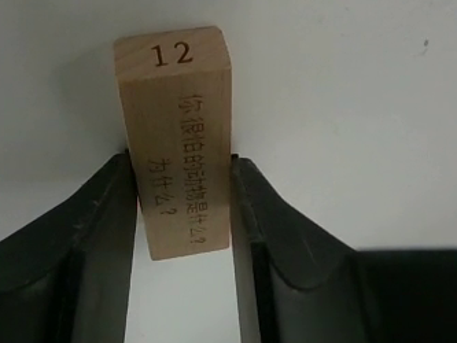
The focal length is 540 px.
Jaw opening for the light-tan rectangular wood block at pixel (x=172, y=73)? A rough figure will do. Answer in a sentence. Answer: Side to side, the width of the light-tan rectangular wood block at pixel (x=172, y=73) is about 24 mm.
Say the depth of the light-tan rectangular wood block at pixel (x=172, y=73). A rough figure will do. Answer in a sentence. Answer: Seen from the camera, the light-tan rectangular wood block at pixel (x=172, y=73) lies at a depth of 112 mm.
